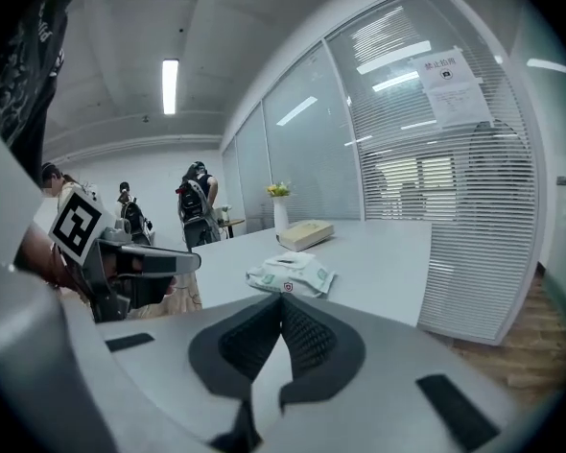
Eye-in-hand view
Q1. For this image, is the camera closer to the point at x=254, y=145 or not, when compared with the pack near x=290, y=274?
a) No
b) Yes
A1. a)

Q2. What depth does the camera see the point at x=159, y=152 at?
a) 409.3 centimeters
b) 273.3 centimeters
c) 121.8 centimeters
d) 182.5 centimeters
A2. b)

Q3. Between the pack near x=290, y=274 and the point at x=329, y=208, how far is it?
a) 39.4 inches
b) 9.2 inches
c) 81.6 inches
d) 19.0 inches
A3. a)

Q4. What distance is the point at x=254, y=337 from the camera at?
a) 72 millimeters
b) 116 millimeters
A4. a)

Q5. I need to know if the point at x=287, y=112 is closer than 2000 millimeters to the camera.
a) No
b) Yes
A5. b)

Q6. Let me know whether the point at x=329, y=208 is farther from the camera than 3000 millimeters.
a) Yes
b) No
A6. b)

